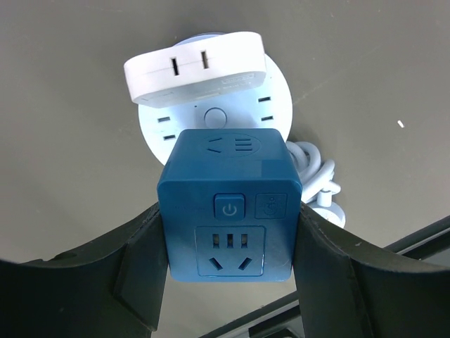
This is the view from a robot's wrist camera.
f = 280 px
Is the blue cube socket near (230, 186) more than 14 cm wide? nope
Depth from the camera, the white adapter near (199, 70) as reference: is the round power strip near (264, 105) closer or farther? farther
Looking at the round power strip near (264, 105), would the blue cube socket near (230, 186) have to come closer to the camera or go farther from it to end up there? farther
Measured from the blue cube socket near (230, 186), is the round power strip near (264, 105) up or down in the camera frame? up
